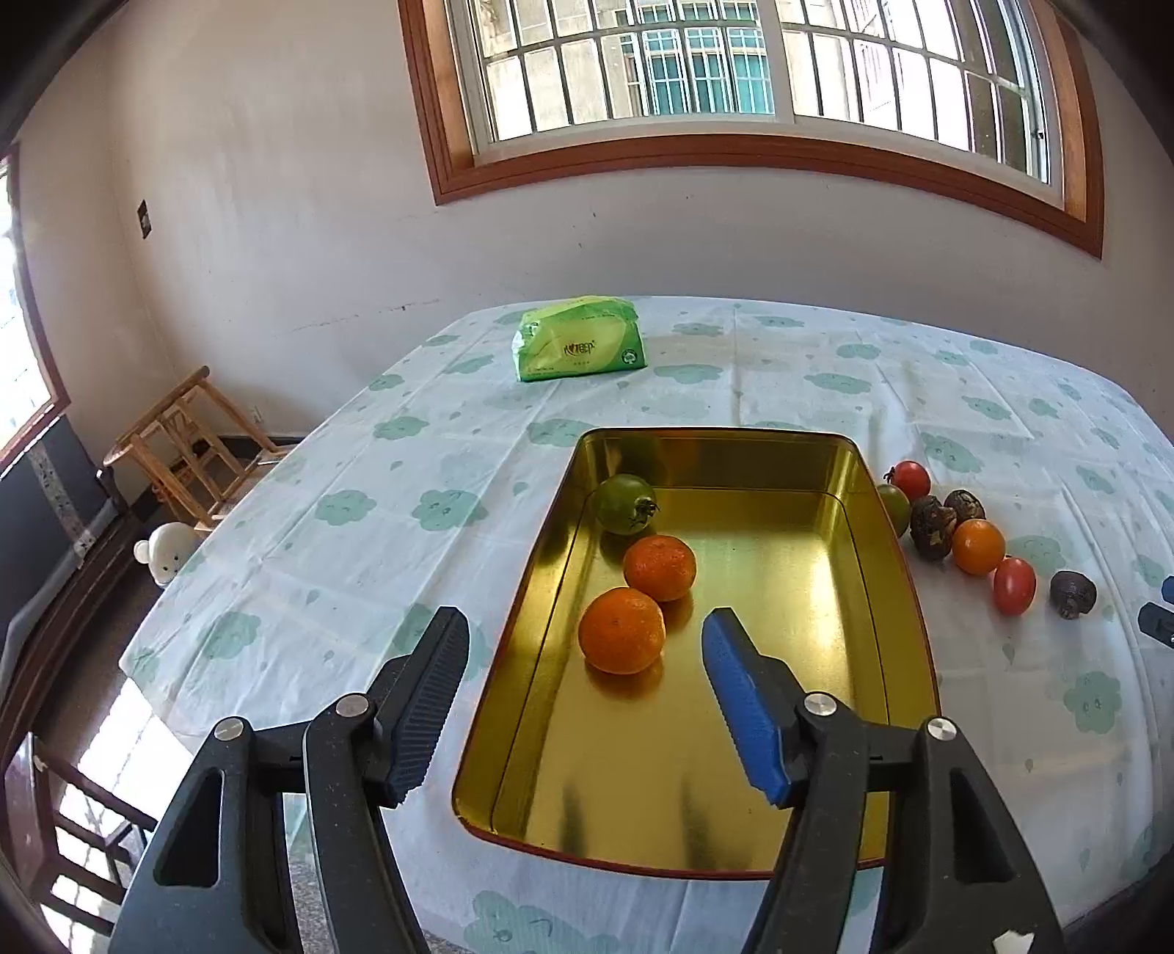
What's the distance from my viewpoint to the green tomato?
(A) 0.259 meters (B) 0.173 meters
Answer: (A)
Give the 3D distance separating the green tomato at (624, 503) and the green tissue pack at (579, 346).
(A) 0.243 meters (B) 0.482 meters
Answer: (A)
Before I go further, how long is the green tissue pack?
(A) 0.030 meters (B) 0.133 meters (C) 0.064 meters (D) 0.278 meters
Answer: (B)
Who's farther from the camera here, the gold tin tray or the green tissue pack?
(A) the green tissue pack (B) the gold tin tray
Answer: (A)
